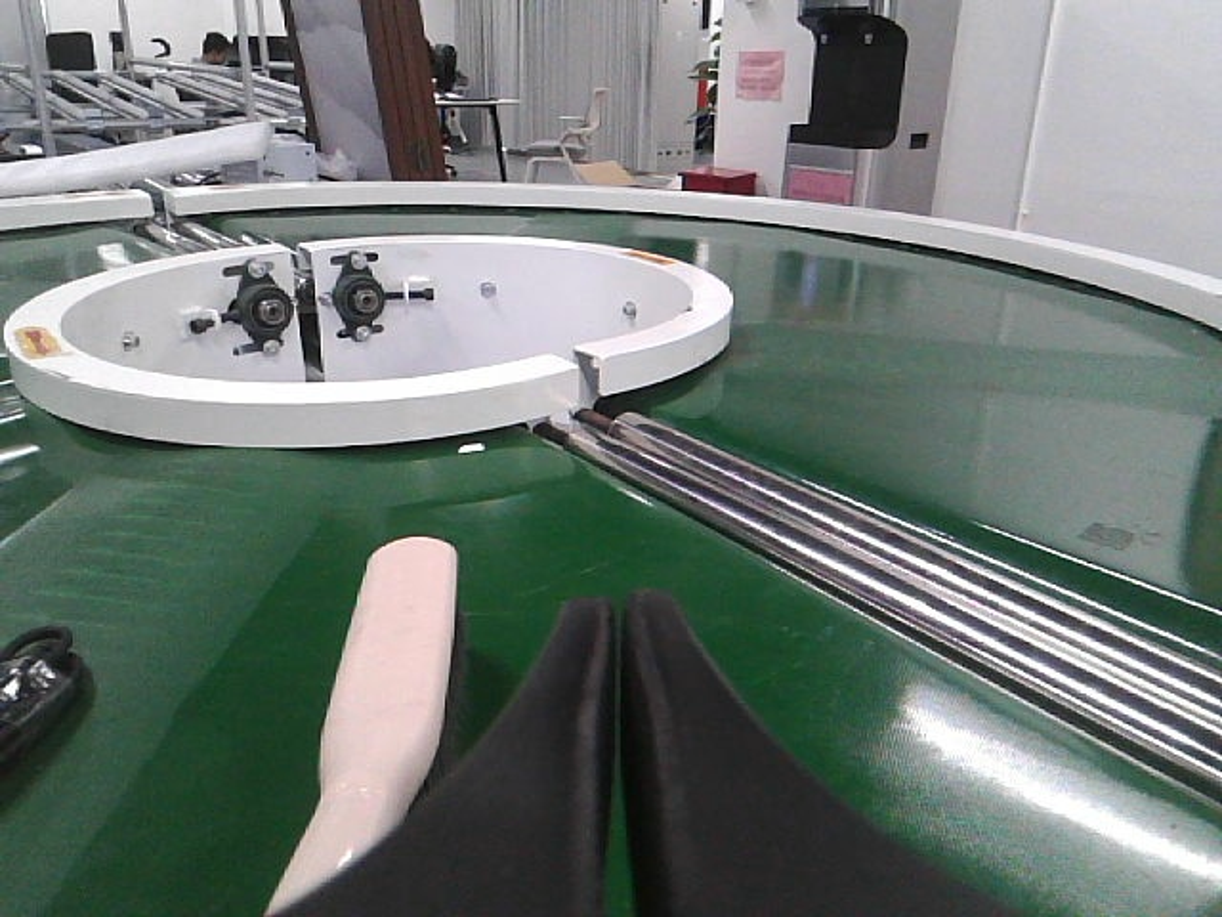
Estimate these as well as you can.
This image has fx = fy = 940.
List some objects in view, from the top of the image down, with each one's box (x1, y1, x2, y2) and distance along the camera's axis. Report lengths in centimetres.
1. white rolled tube: [0, 122, 273, 197], 176.4 cm
2. black metal valve: [330, 252, 388, 342], 110.7 cm
3. black metal valve: [221, 260, 294, 355], 102.8 cm
4. metal rail: [558, 413, 1222, 799], 42.0 cm
5. white rolled tube: [269, 537, 456, 913], 28.8 cm
6. black cable: [0, 625, 73, 667], 39.1 cm

